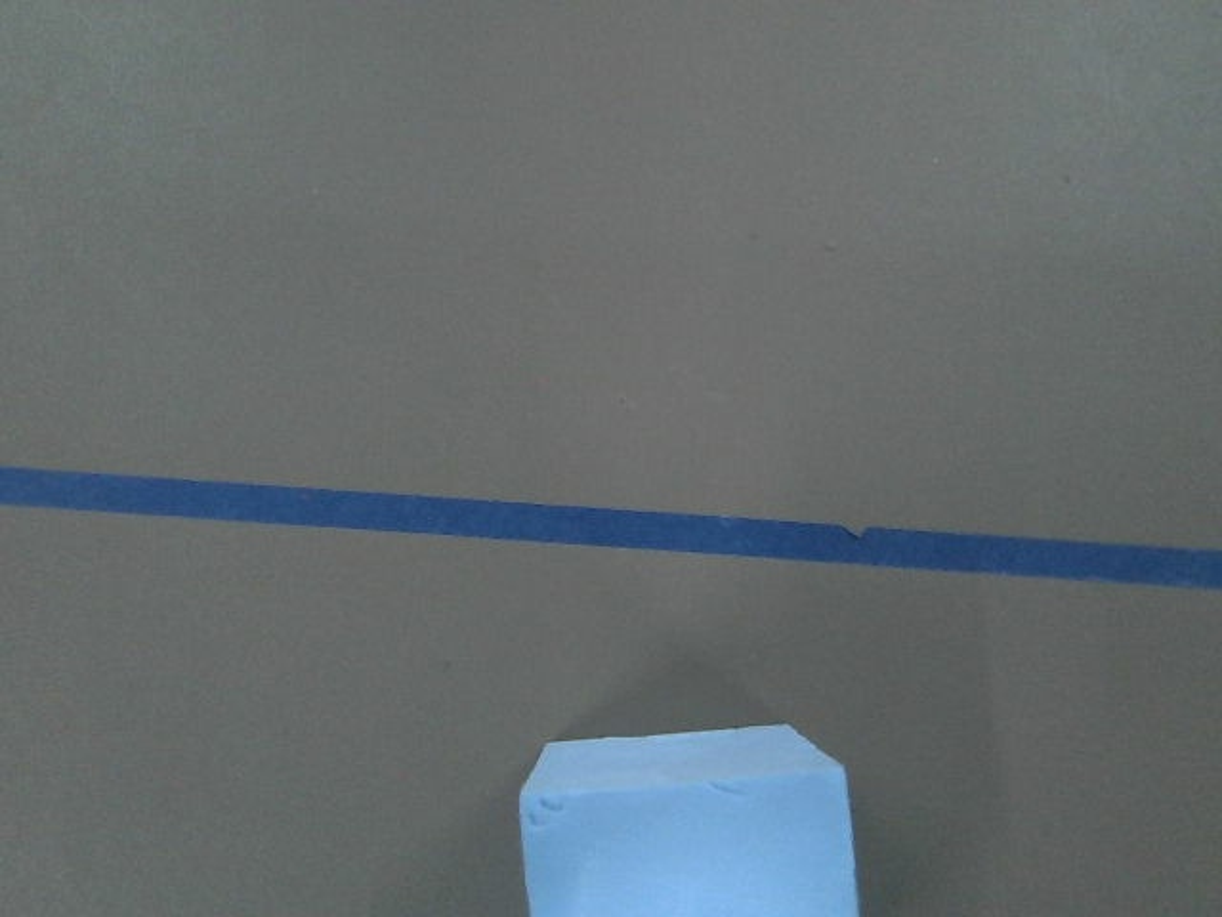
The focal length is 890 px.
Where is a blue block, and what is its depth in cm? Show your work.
Location: (722, 822)
Opposite edges: (522, 821), (848, 821)
Span in pixels = 848 - 522 = 326 px
True span ≈ 6.1 cm
Distance from the camera = focal length · true span / span in pixels = 890 · 6.1 / 326 = 16.7 cm
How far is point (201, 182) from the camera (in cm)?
24.9
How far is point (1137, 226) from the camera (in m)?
0.24
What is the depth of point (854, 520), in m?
0.23
